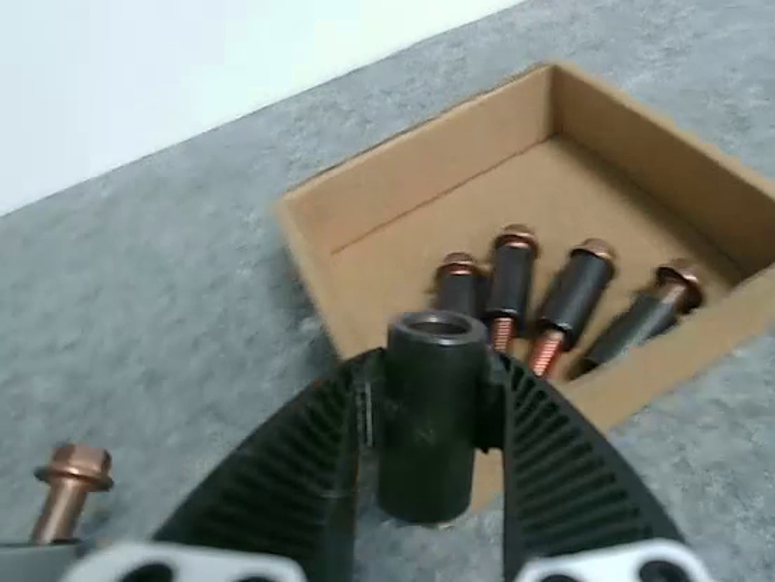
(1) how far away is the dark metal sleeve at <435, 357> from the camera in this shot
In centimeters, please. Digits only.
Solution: 11
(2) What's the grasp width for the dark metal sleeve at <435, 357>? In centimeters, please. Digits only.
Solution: 2
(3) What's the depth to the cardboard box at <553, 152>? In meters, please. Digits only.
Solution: 0.32
